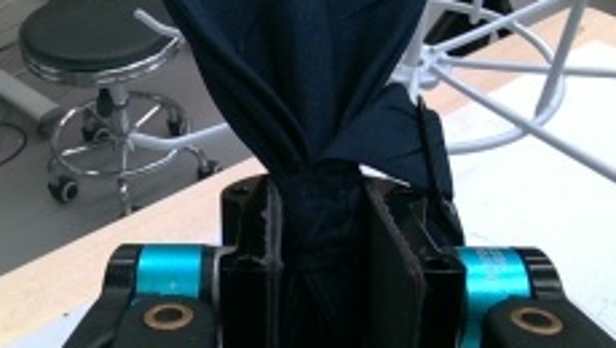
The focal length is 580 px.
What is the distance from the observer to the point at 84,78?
103.0cm

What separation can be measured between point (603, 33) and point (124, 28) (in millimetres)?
801

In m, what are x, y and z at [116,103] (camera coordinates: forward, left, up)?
(1.223, 0.411, 0.152)

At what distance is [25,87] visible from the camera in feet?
5.092

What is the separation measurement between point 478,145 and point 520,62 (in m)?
0.184

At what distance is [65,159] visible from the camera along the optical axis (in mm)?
1384

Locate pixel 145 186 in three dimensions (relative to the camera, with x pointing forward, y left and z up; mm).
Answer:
(1381, 393, -30)

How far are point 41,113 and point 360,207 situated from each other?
1.550 metres

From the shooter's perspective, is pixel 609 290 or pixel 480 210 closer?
pixel 609 290

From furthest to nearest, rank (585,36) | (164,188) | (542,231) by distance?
1. (164,188)
2. (585,36)
3. (542,231)

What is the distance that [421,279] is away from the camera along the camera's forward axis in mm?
77

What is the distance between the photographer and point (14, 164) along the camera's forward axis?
1.424 metres

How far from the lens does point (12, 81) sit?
1574 mm

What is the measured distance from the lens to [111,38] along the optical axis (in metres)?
1.064

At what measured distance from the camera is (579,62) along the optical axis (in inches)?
24.07

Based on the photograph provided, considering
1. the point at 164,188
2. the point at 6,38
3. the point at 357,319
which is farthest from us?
the point at 6,38

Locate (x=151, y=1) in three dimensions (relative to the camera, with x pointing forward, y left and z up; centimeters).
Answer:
(117.4, 32.0, 35.1)

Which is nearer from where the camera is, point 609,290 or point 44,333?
point 44,333

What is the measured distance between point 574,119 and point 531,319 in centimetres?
51.7

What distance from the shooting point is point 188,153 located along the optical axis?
1476mm

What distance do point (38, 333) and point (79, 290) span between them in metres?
0.049

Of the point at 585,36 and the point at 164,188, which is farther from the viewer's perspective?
the point at 164,188

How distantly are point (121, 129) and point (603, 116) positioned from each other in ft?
3.322
